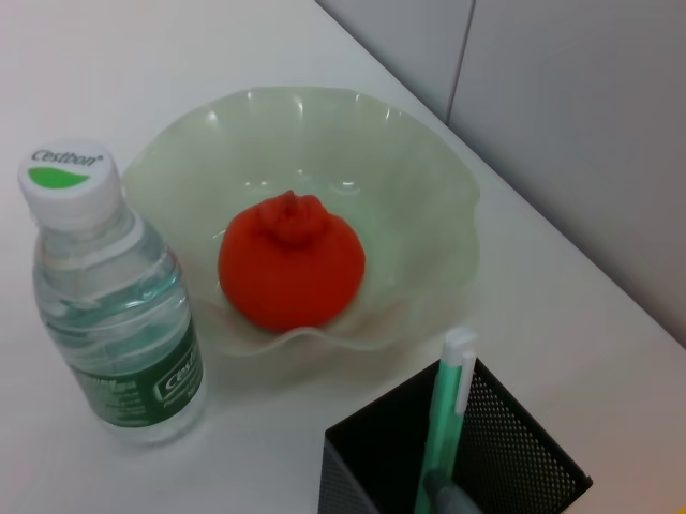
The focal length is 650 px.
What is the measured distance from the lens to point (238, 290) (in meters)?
0.37

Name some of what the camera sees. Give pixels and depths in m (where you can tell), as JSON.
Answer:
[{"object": "black mesh pen holder", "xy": [504, 451]}, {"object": "bottle", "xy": [108, 301], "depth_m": 0.255}, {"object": "orange", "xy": [292, 273], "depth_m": 0.367}, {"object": "pale green fruit plate", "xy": [429, 182], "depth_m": 0.436}]

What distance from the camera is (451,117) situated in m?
0.54

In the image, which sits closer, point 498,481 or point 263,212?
point 498,481

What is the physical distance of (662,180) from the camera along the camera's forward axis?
15.11 inches

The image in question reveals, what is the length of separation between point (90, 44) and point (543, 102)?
15.20 inches

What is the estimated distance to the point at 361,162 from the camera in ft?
1.52

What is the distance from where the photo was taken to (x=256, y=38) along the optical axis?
1.940ft

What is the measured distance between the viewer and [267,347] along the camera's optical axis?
1.086 feet

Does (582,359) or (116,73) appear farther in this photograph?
(116,73)

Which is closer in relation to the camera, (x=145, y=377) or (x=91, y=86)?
(x=145, y=377)

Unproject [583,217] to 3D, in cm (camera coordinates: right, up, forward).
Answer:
(16.1, 2.8, 45.2)

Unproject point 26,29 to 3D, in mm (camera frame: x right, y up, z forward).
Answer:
(-285, 201, 575)

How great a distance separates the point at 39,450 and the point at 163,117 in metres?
0.27

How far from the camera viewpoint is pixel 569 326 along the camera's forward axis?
41.4cm

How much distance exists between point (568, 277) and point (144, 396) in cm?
28.2

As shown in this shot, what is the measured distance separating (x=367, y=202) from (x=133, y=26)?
0.972 ft

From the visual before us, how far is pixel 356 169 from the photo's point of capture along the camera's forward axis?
466mm
